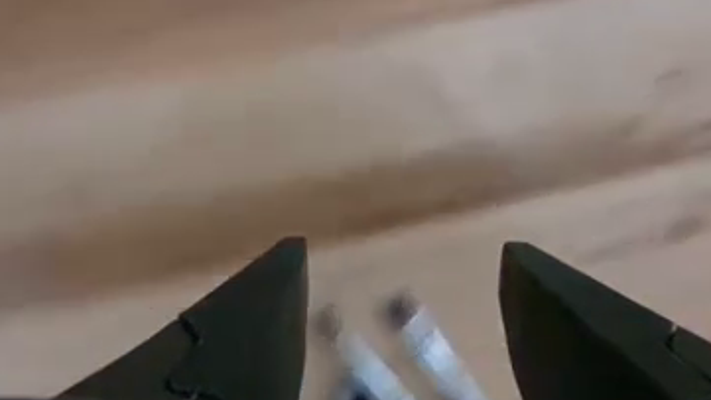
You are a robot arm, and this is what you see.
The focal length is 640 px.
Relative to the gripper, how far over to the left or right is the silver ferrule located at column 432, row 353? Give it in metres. Roughly 0.012 metres to the right for the silver ferrule located at column 432, row 353.
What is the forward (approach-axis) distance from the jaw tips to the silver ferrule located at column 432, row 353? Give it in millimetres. 34 millimetres more.
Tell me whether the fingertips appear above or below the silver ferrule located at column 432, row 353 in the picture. The fingertips appear above the silver ferrule located at column 432, row 353 in the picture.
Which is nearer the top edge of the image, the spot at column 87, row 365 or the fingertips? The fingertips are closer to the top edge than the spot at column 87, row 365.
